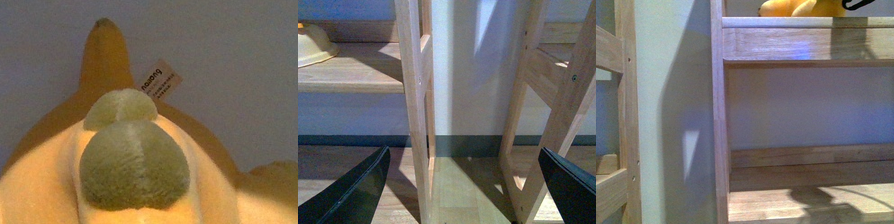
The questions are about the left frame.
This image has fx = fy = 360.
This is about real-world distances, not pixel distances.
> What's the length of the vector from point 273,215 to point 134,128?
10.2 cm
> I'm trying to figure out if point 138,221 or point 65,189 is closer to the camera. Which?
Point 138,221
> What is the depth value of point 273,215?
15.4 cm
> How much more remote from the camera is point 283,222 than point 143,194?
8.5 cm
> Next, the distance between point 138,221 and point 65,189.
5.6 cm
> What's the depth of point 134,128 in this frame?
7.8 cm
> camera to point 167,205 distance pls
7.2 cm
